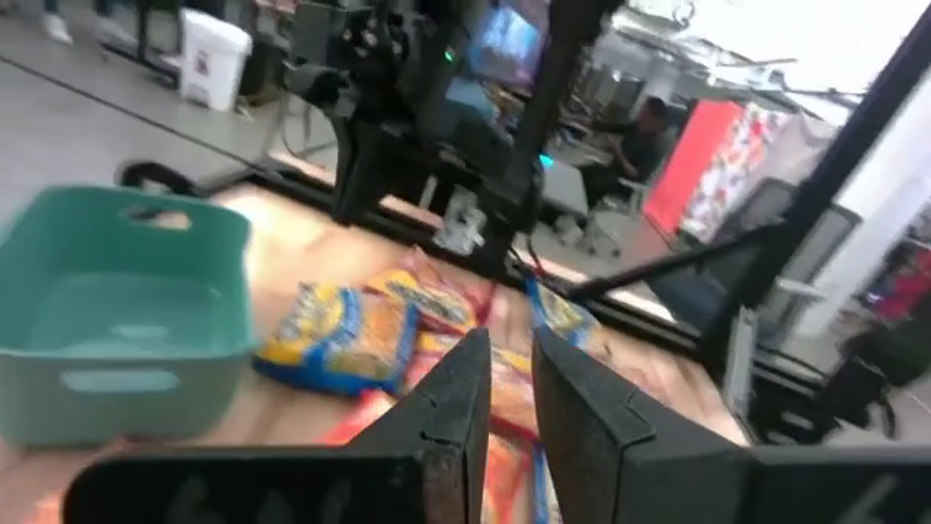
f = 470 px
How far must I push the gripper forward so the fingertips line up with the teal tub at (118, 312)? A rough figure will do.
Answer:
About 9 inches
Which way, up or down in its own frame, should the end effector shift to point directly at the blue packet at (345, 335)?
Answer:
Down
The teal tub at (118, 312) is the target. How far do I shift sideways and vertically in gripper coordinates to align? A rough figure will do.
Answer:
Left: 11 inches; down: 4 inches
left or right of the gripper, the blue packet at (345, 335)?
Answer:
Left
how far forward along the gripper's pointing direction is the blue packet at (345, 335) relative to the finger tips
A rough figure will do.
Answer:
About 10 inches
